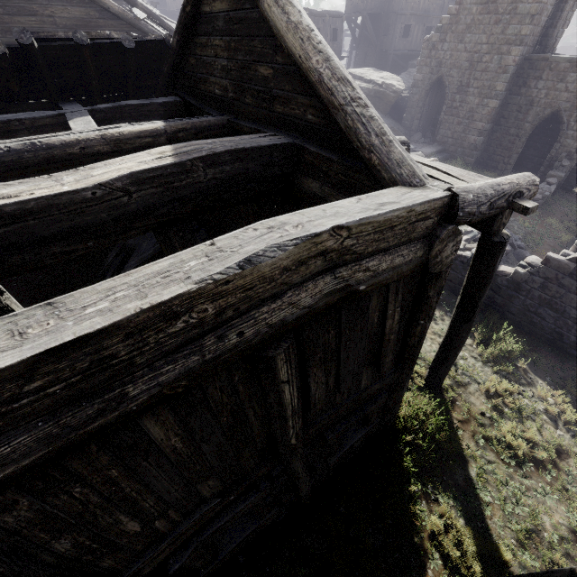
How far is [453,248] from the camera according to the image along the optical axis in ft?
10.6

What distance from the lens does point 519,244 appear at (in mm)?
13188

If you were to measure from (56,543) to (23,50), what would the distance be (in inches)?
299

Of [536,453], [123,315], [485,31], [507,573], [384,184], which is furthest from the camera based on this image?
[485,31]

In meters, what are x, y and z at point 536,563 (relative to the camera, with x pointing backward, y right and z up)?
(-5.29, 4.56, -5.05)

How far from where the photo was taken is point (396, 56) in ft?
100

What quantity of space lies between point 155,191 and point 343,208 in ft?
7.52

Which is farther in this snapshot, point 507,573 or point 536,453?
point 536,453

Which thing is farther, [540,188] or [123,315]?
[540,188]

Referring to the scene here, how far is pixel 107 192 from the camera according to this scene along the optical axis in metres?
3.11

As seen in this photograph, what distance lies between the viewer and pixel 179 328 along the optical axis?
5.92 ft

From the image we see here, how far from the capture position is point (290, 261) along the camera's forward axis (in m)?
2.09

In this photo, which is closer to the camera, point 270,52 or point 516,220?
point 270,52

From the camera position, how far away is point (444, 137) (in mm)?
20375

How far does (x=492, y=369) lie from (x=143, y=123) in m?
10.8

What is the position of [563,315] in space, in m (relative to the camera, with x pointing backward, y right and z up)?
(-9.05, 8.64, -0.83)

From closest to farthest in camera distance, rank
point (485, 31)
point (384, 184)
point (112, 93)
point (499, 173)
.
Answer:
point (384, 184), point (112, 93), point (485, 31), point (499, 173)

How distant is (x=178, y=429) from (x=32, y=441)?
955 mm

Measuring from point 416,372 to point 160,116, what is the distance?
9225 mm

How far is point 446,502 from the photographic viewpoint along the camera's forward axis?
18.7 ft

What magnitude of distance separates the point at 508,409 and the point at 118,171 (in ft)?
32.9

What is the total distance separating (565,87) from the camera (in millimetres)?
15789

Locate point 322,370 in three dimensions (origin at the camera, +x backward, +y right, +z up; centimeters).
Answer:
(-319, 37, -91)
